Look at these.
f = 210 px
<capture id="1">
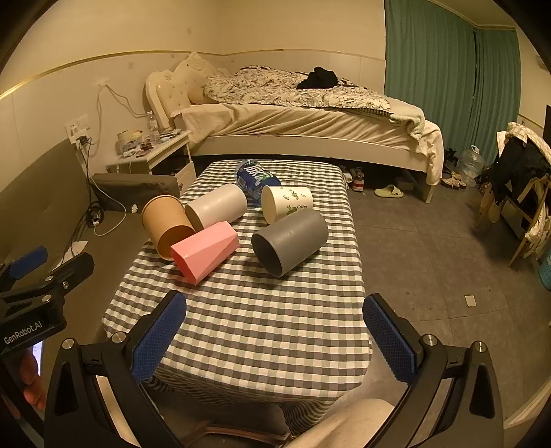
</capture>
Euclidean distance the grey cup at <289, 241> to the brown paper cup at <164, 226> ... 19 cm
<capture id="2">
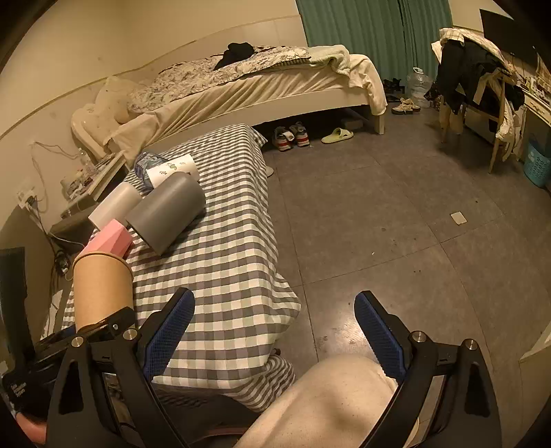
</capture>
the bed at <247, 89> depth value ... 104 cm
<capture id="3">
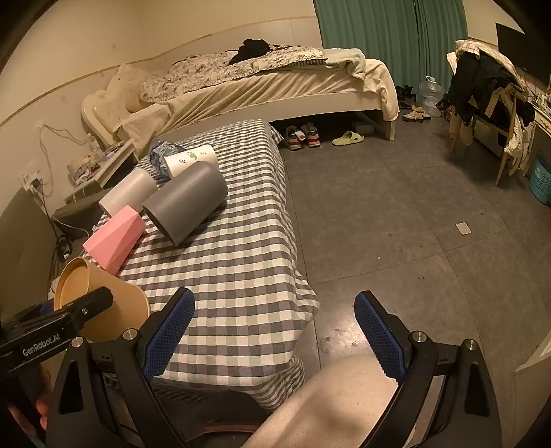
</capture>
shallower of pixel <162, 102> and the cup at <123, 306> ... the cup at <123, 306>
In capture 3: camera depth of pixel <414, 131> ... 140 cm
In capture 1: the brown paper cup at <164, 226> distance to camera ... 29 cm
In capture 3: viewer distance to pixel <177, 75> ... 125 cm
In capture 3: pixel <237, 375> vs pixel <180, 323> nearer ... pixel <180, 323>
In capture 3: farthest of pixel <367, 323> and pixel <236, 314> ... pixel <236, 314>
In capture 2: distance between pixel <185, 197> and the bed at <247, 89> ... 112 cm
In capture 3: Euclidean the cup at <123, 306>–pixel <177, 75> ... 185 cm
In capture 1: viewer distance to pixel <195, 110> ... 125 cm
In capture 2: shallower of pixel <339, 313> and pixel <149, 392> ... pixel <149, 392>
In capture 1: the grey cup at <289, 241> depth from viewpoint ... 28 cm
